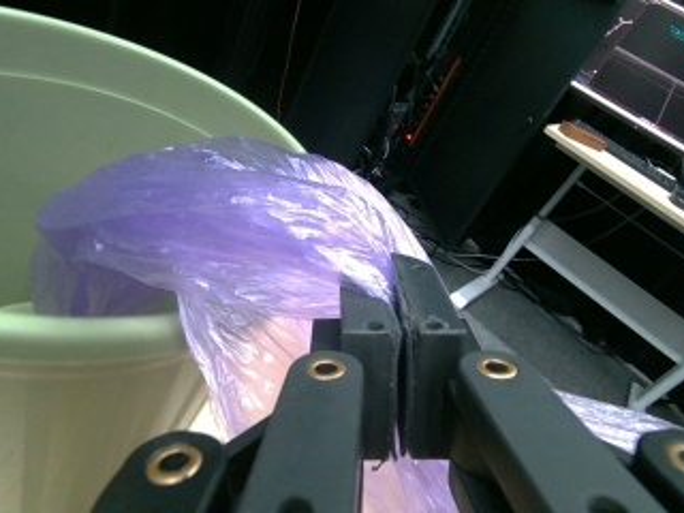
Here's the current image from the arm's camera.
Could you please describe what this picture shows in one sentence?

A black gripper pinches a translucent purple plastic bag draped over the rim of a pale green bin, with a desk and dark equipment in the background.

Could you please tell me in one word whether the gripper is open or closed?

Closed

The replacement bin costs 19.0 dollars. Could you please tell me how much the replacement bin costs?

The replacement bin costs 19.0 dollars.

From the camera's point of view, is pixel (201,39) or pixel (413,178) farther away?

Pixel (413,178).

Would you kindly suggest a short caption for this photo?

Robot gripper holding purple plastic bag

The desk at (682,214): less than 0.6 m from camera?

No.

